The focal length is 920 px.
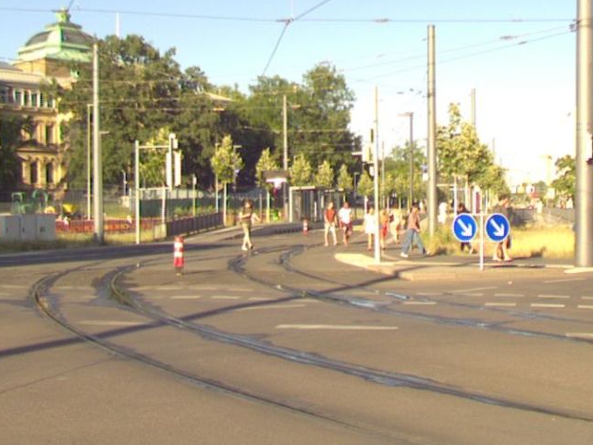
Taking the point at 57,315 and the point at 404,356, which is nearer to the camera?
the point at 404,356

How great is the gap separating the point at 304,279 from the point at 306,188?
5653 centimetres

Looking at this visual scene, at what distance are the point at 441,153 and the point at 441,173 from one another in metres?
1.18

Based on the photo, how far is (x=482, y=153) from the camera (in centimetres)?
5371

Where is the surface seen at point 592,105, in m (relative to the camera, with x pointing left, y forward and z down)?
(-7.21, 22.31, -2.76)

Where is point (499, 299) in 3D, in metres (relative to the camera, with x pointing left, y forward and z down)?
(-3.31, 15.04, 1.21)

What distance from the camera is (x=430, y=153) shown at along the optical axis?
1736 inches

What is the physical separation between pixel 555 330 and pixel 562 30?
13.7m

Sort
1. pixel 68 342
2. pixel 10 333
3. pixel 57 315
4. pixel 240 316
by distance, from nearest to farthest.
pixel 68 342 < pixel 10 333 < pixel 240 316 < pixel 57 315

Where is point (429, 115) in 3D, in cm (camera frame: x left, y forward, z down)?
(-521, 3582, -409)

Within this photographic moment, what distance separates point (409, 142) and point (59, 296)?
16830 mm

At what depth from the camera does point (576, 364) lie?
8428mm

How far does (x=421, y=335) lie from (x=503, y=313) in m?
2.99

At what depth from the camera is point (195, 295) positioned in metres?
16.4

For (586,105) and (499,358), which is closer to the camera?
(499,358)

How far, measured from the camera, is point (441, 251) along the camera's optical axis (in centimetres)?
2999

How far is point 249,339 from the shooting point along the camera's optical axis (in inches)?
422

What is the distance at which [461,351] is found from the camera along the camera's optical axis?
30.0ft

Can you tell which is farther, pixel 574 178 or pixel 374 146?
pixel 374 146

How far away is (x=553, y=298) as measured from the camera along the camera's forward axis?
15.1 m

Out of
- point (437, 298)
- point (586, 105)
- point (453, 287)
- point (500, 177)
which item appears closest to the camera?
point (437, 298)

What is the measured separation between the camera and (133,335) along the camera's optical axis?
1132 cm

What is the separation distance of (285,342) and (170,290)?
720 centimetres
